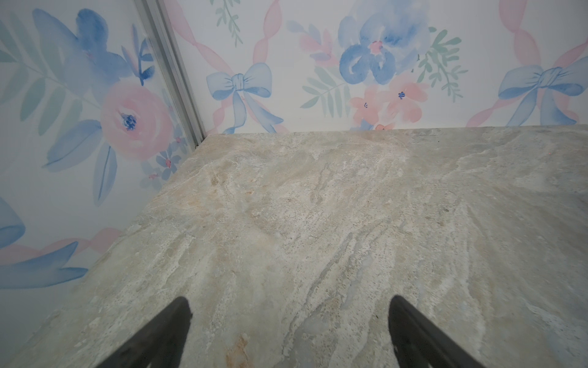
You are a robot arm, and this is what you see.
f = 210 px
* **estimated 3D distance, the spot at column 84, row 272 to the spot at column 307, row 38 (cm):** 47.5
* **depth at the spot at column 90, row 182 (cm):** 27.4
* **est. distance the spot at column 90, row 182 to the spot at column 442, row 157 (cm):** 52.1
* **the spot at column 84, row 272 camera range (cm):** 26.4
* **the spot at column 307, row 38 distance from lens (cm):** 37.6
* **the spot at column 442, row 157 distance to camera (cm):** 33.7
